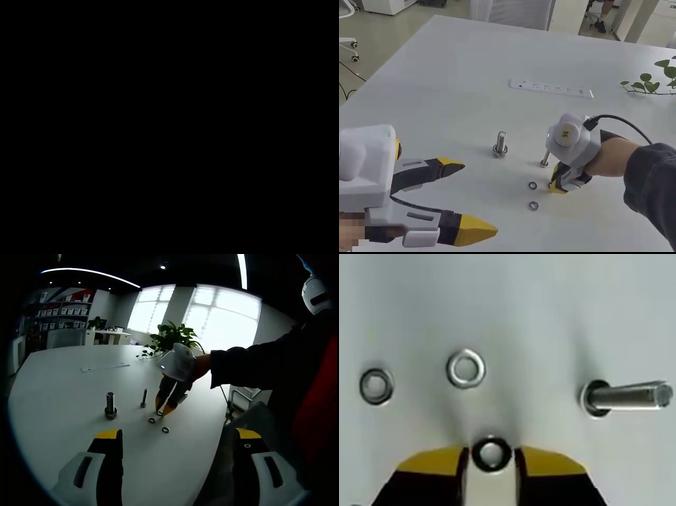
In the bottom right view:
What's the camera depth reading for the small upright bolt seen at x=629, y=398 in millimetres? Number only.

95

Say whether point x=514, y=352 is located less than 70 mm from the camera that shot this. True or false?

False

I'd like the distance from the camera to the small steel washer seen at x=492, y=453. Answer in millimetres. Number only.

128

